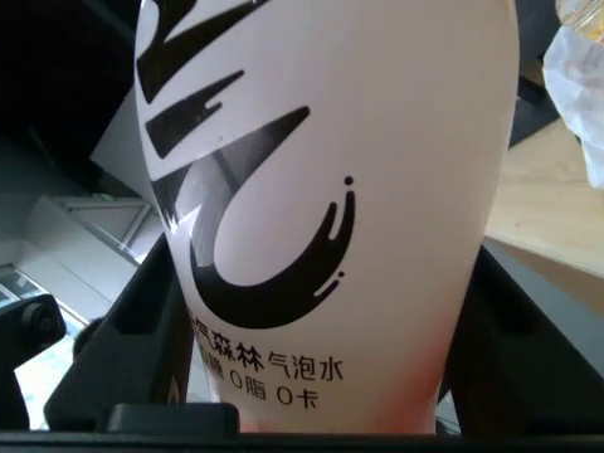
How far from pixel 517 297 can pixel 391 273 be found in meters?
0.036

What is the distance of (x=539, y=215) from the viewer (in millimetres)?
669

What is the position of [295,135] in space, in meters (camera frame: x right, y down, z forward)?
(-0.001, -0.014, 0.061)

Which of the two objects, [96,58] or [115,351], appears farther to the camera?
[96,58]

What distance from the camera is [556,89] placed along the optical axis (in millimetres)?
557

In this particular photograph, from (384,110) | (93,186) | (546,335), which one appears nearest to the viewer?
(384,110)

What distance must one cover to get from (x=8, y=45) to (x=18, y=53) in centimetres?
10.5

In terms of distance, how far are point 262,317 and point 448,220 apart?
1.41 inches

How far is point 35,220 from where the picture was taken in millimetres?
3340

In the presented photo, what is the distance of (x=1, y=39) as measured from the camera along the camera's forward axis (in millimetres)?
3043

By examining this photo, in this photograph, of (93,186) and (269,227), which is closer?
(269,227)

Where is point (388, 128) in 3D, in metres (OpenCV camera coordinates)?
(0.012, -0.014, 0.060)

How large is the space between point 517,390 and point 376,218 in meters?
0.037

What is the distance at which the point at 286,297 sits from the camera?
2.78 inches

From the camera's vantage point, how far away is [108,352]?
73 mm

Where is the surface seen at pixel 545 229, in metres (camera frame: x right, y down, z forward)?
(0.358, 0.005, 0.625)

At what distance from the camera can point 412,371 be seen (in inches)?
3.27

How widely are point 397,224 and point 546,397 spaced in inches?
1.45

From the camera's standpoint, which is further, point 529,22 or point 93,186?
point 93,186

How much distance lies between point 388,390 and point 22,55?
4212 millimetres

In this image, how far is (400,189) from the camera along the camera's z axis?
6.3 centimetres

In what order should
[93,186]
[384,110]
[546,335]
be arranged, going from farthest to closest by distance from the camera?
1. [93,186]
2. [546,335]
3. [384,110]

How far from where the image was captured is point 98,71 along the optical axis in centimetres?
394.4
